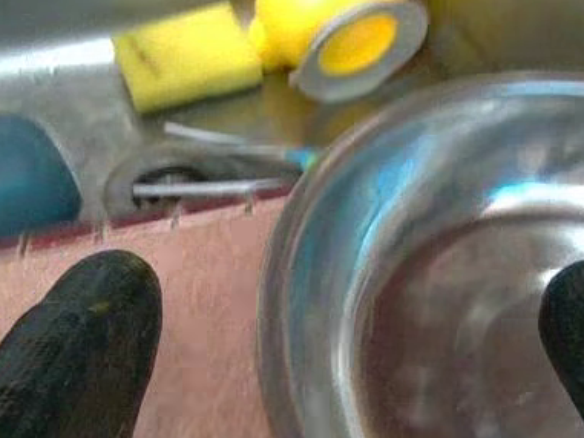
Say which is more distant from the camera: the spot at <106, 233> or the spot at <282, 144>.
the spot at <282, 144>
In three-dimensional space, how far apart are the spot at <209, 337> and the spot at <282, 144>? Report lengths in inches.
~10.8 inches
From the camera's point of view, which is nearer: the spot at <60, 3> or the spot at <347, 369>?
the spot at <347, 369>
